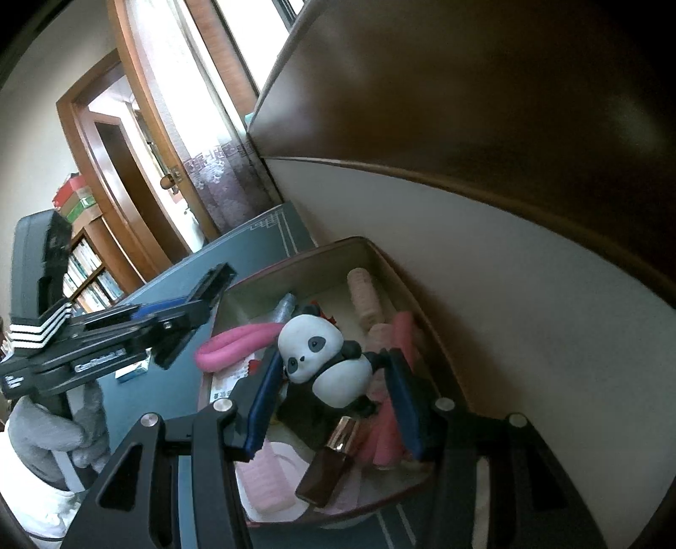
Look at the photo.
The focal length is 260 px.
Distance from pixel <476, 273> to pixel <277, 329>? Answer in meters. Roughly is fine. 0.17
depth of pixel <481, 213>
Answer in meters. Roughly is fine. 0.09
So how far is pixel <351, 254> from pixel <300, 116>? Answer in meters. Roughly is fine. 0.15
